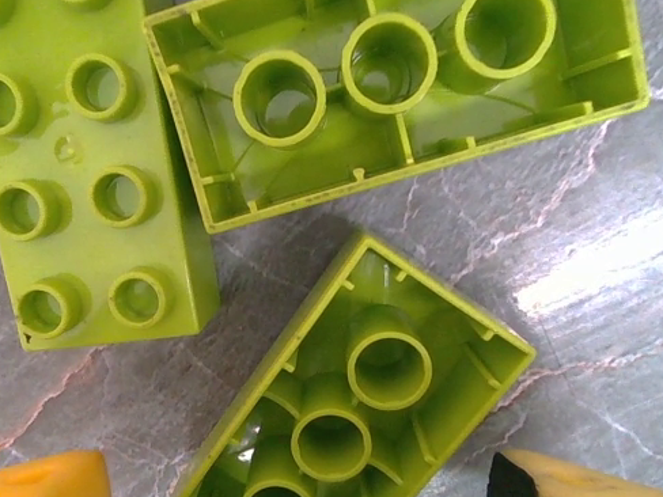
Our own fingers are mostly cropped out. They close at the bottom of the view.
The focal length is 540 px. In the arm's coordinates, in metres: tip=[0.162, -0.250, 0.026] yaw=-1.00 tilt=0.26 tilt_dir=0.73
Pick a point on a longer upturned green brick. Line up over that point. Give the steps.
Longer upturned green brick: at (398, 78)
Where the gripper would land: (289, 480)
Gap right in the picture ≈ 0.020 m
Gap up in the picture ≈ 0.069 m
Picture right, in the arm's axes = (cos(yaw), sin(yaw)) = (cos(-1.00), sin(-1.00)) = (0.540, -0.841)
Picture up, in the arm's axes = (-sin(yaw), cos(yaw)) = (0.841, 0.540)
Move = gap right × picture right + gap up × picture up = 0.020 × (0.540, -0.841) + 0.069 × (0.841, 0.540) = (0.069, 0.020) m
Target = tip + move = (0.162, -0.250) + (0.069, 0.020) = (0.231, -0.230) m
Distance to move = √(0.069² + 0.020²) = 0.072 m
Lined up before the move (within 0.02 m)? 0.072 ≥ 0.02, so no
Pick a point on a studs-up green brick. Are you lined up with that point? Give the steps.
Studs-up green brick: at (72, 145)
Where the gripper would land: (289, 480)
Gap right in the picture ≈ -0.032 m
Gap up in the picture ≈ 0.057 m
Picture right, in the arm's axes = (cos(yaw), sin(yaw)) = (cos(-1.00), sin(-1.00)) = (0.540, -0.841)
Picture up, in the arm's axes = (-sin(yaw), cos(yaw)) = (0.841, 0.540)
Move = gap right × picture right + gap up × picture up = -0.032 × (0.540, -0.841) + 0.057 × (0.841, 0.540) = (0.031, 0.058) m
Target = tip + move = (0.162, -0.250) + (0.031, 0.058) = (0.193, -0.192) m
Distance to move = √(0.031² + 0.058²) = 0.066 m
Lined up (within 0.02 m)? 0.066 ≥ 0.02, so no
